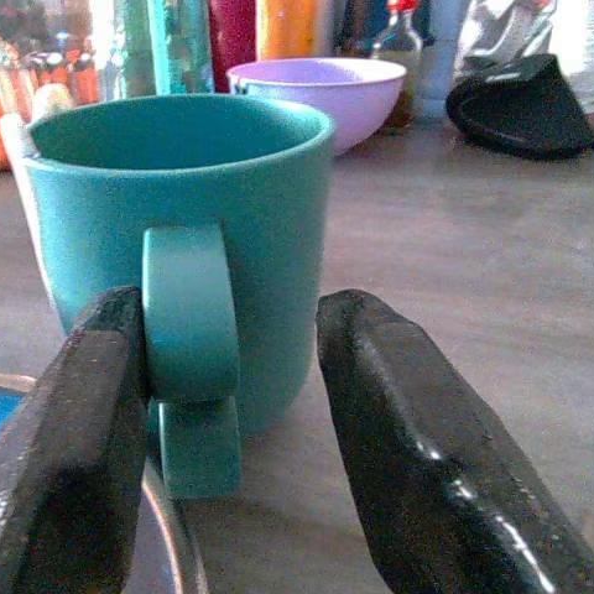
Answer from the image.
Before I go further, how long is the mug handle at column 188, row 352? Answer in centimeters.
6 centimeters
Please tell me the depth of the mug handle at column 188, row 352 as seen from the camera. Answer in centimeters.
9 centimeters
